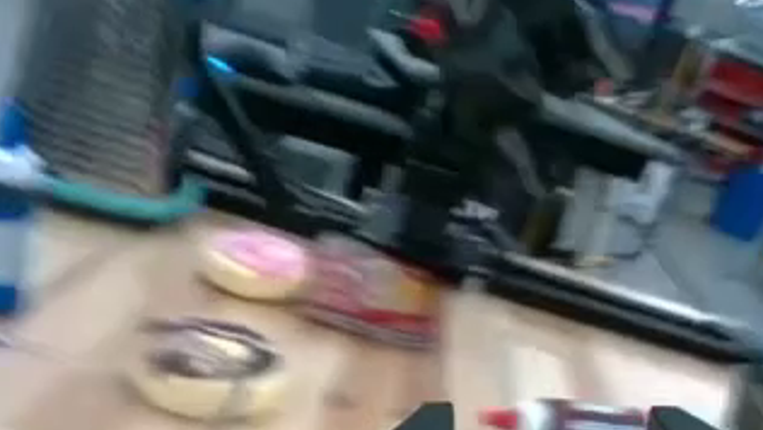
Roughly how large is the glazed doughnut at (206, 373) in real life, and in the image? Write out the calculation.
True span: about 7.7 cm
Opposite edges: (134, 369), (283, 369)
Span in the image = 283 - 134 = 149 px
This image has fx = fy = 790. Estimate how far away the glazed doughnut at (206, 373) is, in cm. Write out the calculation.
Depth = focal length * true span / span in the image = 790 * 7.7 / 149 = 40.8 cm
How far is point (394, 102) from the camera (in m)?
1.168
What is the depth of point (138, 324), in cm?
48.9
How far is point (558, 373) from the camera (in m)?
0.648
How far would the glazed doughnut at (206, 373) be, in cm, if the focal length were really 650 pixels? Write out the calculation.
Depth = focal length * true span / span in the image = 650 * 7.7 / 149 = 33.6 cm
